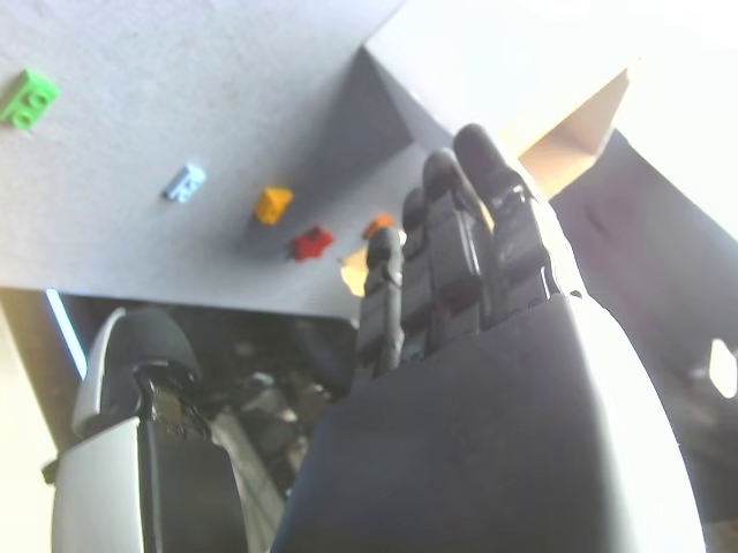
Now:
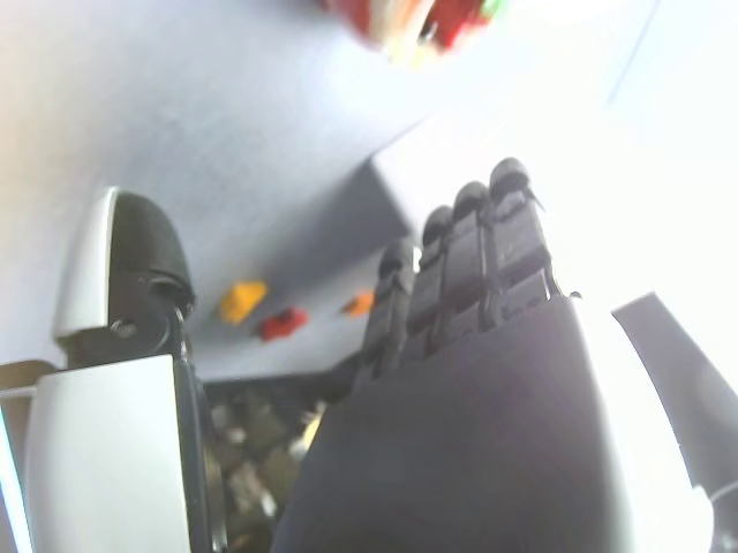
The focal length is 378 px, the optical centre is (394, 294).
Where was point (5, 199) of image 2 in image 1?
[93, 75]
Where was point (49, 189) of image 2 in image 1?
[122, 67]
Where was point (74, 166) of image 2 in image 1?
[139, 44]
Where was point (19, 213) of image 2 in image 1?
[102, 90]
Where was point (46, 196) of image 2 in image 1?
[120, 73]
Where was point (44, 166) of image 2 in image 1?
[118, 43]
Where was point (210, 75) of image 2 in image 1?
out of view
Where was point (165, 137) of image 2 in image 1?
[201, 17]
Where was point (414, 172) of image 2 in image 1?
[401, 46]
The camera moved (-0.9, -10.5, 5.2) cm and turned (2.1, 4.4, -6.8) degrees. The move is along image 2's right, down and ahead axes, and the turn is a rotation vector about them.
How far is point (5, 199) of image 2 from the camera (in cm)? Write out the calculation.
Same point in image 1: (93, 75)
Lens distortion: too large to triangulate
Depth ≈ 16.7 cm
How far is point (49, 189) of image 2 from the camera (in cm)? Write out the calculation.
Same point in image 1: (122, 67)
Lens distortion: small
Without the rotation = (122, 67) rotated by (-2.1, -4.4, 6.8) degrees = (112, 40)
Disparity in y = 40 - 189 = -149 px
Pixels from centre = 40 - 294 = -254 px
Depth = (focal length · move down - pixels from centre · move ahead) / disparity = (378 · (-10.5) - (-254) · 5.2) / (-149) = (-3969 - (-1320.8)) / (-149) = -2648.2 / (-149) = 17.8 cm
